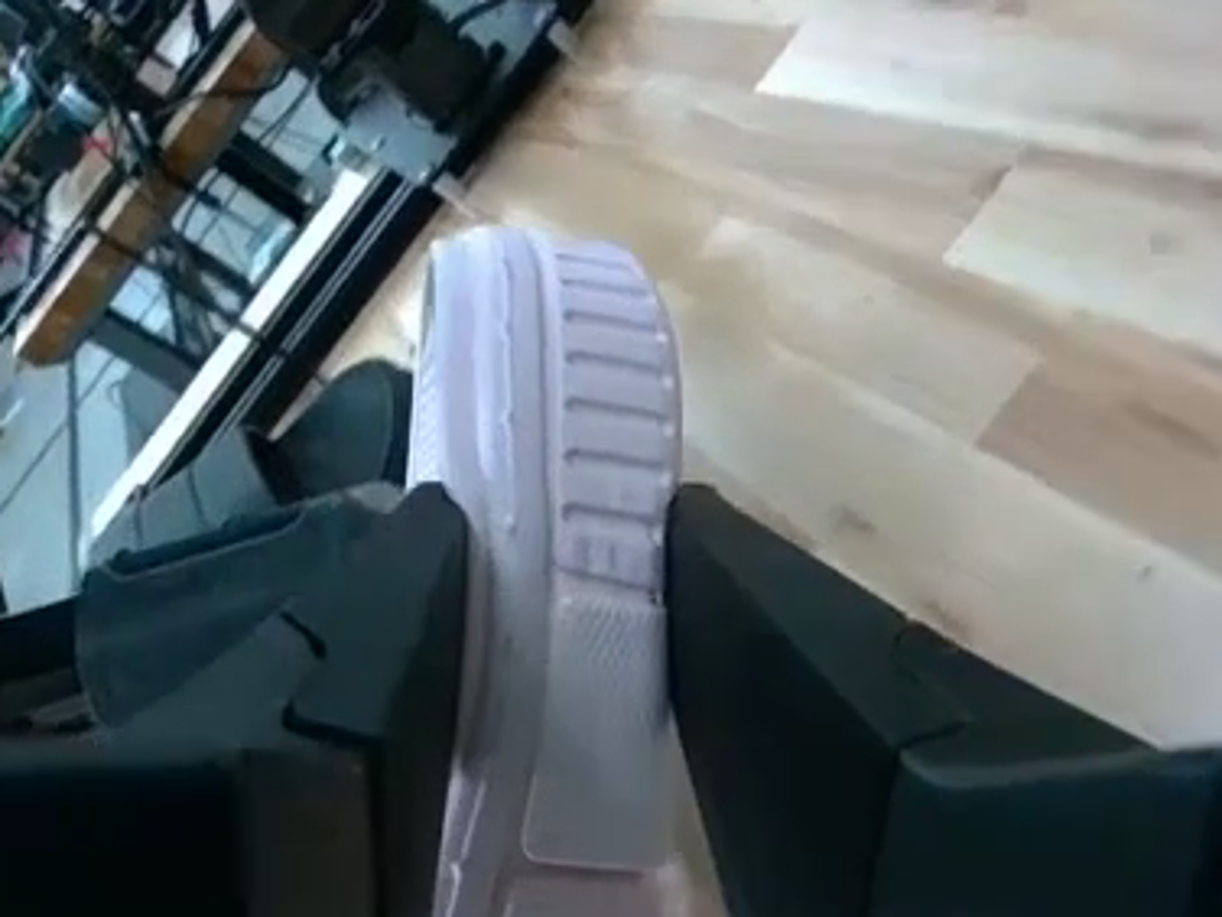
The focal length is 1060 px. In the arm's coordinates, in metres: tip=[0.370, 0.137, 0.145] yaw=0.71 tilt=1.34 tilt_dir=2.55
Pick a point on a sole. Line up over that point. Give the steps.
Sole: pixel (544, 421)
Going straight down, the gripper lands at: (578, 538)
Offset right in the image: about 0.006 m, ignoring height (the point only appears left of the landing spot because of the viewpoint)
Offset up in the image: about 0.004 m
Image right, in the arm's axes = (cos(yaw), sin(yaw)) = (cos(0.71), sin(0.71)) = (0.758, 0.652)
Image up, in the arm's axes = (-sin(yaw), cos(yaw)) = (-0.652, 0.758)
Move = offset right * image right + offset up * image up = 0.006 * (0.758, 0.652) + 0.004 * (-0.652, 0.758) = (0.002, 0.007) m
Target = tip + move = (0.370, 0.137) + (0.002, 0.007) = (0.372, 0.144) m
Distance to move = sqrt(0.002^2 + 0.007^2) = 0.007 m
Lined up to begin with (within 0.02 m)? 0.007 < 0.02, so yes
